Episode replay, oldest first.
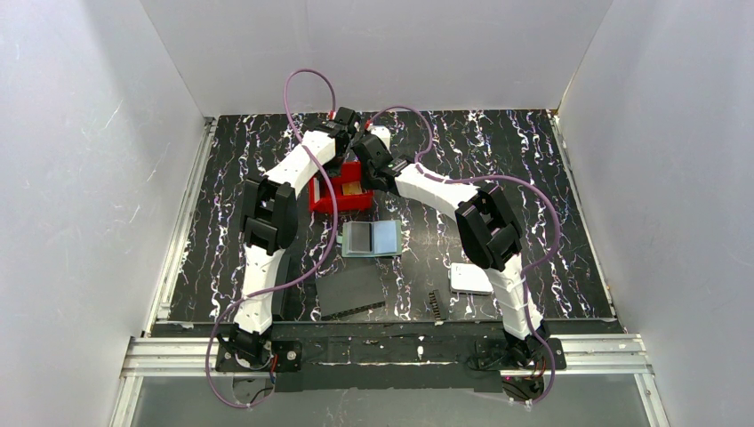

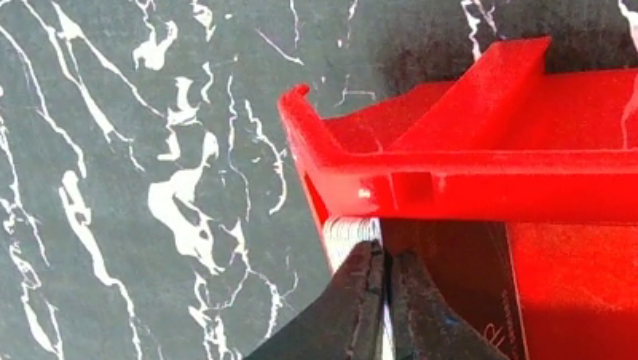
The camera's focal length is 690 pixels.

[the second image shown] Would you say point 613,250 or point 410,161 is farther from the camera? point 613,250
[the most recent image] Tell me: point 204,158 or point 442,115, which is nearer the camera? point 442,115
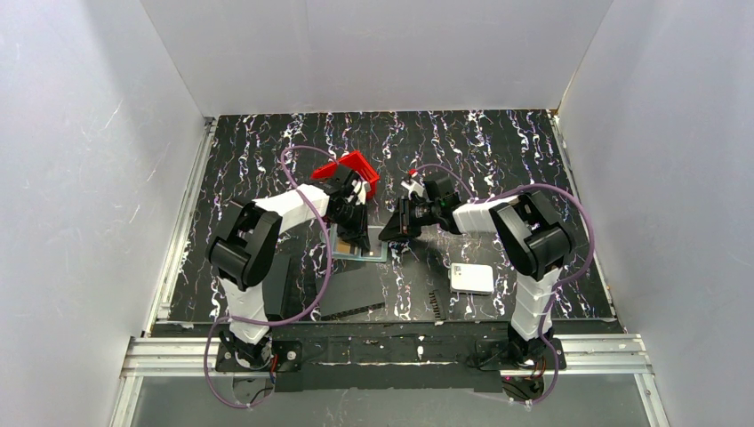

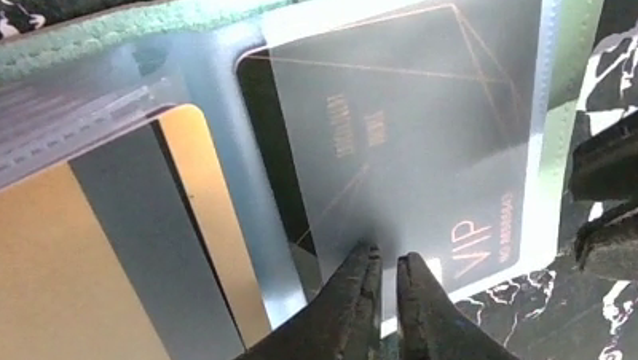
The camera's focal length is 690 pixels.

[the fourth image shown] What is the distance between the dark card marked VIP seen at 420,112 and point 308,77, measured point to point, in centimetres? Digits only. 2.6
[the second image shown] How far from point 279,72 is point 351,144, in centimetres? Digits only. 7.4
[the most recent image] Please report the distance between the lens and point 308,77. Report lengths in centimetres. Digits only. 11.7
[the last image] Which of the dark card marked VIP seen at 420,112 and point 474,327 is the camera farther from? dark card marked VIP seen at 420,112
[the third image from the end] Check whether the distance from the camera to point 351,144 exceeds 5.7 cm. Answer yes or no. yes
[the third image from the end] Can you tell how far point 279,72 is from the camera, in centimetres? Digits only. 20.8
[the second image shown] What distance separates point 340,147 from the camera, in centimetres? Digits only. 12.8
